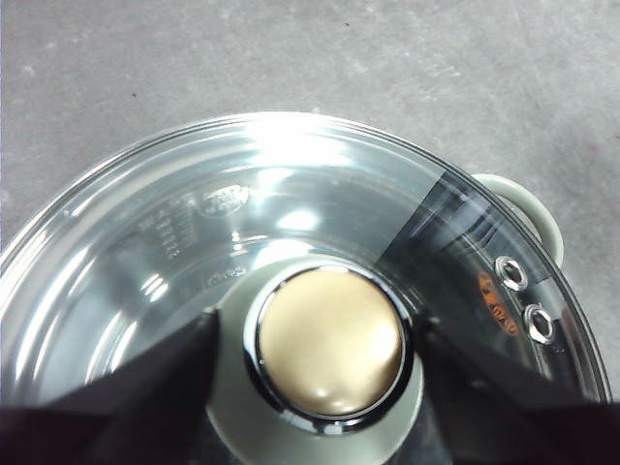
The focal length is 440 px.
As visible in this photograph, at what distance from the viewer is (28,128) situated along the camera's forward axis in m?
0.349

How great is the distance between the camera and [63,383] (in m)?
0.179

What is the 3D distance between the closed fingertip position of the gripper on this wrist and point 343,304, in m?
0.014

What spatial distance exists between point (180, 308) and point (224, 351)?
0.338 ft

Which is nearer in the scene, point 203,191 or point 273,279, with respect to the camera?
point 273,279

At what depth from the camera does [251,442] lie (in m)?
0.121

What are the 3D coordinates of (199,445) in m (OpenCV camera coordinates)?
(-0.035, 0.063, 0.131)

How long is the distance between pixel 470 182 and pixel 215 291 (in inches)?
5.46

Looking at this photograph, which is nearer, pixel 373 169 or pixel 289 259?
pixel 289 259

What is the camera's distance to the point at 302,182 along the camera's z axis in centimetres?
22.2

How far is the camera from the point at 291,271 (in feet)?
0.410

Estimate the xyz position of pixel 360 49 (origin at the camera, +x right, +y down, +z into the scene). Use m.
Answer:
(0.044, -0.184, 0.443)

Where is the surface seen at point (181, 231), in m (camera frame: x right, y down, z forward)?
(-0.065, -0.001, 0.212)

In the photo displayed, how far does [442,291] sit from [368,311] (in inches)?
4.54

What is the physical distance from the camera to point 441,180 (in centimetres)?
21.9

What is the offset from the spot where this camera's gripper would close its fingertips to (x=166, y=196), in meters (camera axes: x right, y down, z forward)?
(-0.069, -0.044, 0.069)

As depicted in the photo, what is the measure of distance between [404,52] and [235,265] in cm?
32.7

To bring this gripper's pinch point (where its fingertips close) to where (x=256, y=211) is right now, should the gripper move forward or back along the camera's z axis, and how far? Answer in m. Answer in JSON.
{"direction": "forward", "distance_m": 0.092}

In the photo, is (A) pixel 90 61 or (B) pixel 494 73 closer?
(A) pixel 90 61

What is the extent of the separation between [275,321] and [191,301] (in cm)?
11.8

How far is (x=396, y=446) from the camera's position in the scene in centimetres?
13.0

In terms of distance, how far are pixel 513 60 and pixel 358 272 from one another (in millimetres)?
437

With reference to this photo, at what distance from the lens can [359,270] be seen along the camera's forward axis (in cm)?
13.0

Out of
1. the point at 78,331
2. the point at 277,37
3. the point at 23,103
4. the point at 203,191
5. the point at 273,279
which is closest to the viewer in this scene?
the point at 273,279

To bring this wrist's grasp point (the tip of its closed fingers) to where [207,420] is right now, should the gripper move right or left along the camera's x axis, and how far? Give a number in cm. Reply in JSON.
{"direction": "left", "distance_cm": 3.2}

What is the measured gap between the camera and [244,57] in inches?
16.34

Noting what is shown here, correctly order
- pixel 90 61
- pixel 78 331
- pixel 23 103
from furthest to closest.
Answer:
pixel 90 61 > pixel 23 103 > pixel 78 331
